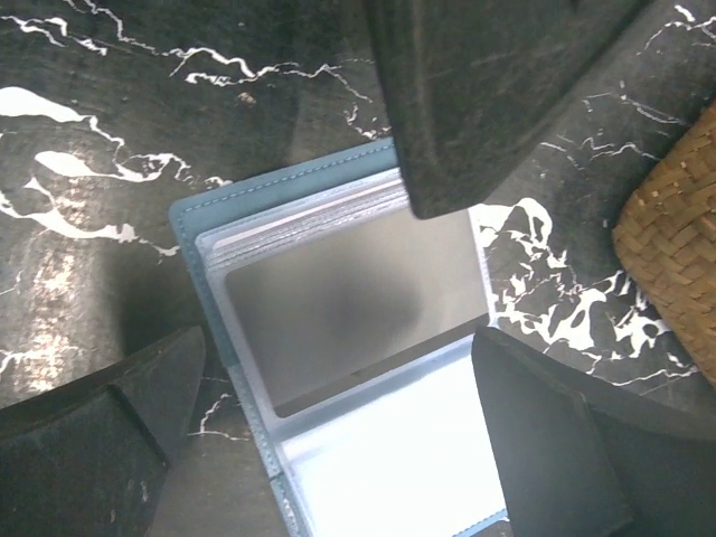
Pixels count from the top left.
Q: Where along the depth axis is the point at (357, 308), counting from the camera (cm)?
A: Around 16.4 centimeters.
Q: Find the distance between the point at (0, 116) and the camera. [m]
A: The camera is 0.139 meters from the point at (0, 116).
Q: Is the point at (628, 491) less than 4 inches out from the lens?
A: Yes
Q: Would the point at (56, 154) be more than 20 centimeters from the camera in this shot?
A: No
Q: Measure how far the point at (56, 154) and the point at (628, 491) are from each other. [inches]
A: About 6.5 inches.
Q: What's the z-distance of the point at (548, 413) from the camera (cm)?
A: Its depth is about 9.5 centimeters.
